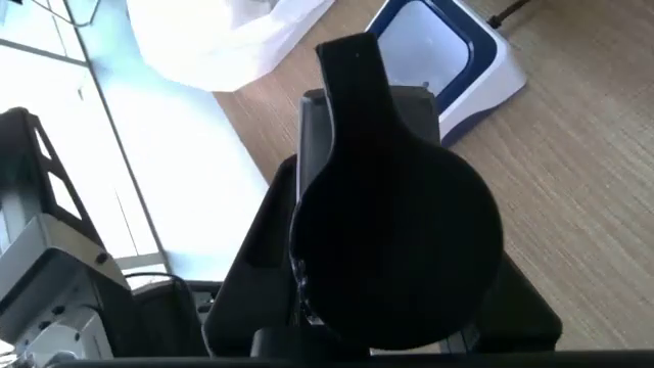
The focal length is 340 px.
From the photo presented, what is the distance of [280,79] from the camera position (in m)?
0.37

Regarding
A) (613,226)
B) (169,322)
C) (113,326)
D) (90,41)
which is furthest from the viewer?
(90,41)

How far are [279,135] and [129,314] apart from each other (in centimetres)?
25.1

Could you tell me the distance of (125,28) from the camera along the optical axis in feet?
7.21

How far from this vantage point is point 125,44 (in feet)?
7.17

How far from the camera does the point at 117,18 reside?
7.448ft

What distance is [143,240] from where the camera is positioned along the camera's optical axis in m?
1.85

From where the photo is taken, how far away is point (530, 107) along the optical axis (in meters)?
0.23

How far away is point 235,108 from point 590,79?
341 mm

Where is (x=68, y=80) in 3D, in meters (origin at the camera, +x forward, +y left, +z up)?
(2.137, 1.668, 0.660)

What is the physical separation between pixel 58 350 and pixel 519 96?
1.522 ft

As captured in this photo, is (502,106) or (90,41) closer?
(502,106)

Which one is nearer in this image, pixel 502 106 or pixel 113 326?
pixel 502 106

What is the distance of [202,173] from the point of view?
1662 mm

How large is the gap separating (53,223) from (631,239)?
0.51 metres

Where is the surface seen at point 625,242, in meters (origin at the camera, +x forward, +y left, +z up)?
(0.196, -0.176, -0.036)

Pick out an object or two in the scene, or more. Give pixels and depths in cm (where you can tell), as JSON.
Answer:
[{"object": "black cap", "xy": [394, 230]}, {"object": "scanner", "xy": [441, 49], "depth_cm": 20.0}]

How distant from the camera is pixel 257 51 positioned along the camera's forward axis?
320 mm
